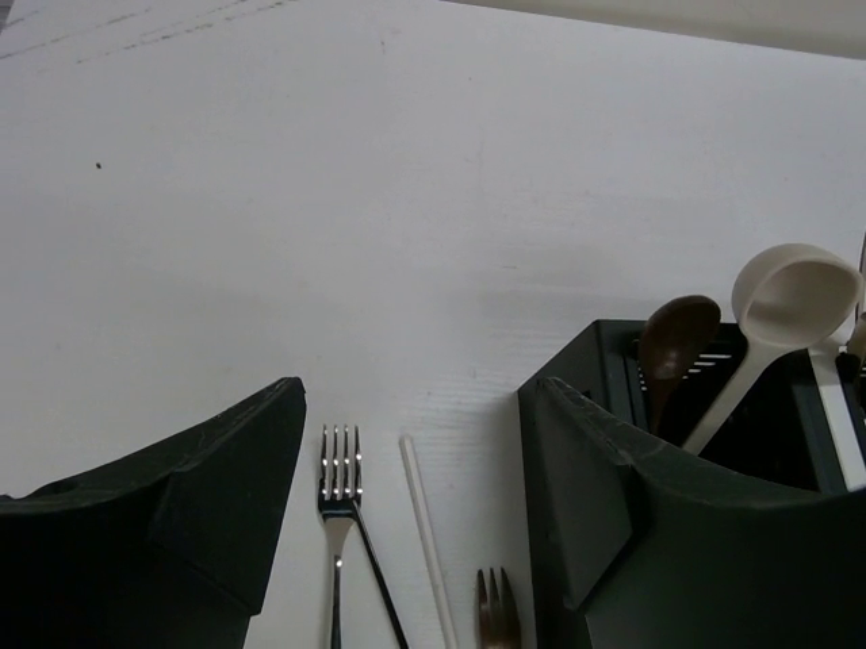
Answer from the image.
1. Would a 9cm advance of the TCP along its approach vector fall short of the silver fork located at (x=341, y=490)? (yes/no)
No
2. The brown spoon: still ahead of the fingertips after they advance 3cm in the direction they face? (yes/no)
Yes
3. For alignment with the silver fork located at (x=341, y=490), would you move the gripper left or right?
Left
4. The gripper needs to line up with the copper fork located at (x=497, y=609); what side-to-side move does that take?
Right by 4.1cm
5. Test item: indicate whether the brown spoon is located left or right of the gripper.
Right
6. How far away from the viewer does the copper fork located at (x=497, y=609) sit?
About 30.5cm
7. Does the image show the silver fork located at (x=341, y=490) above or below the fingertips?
Below
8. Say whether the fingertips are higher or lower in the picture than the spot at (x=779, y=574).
Higher
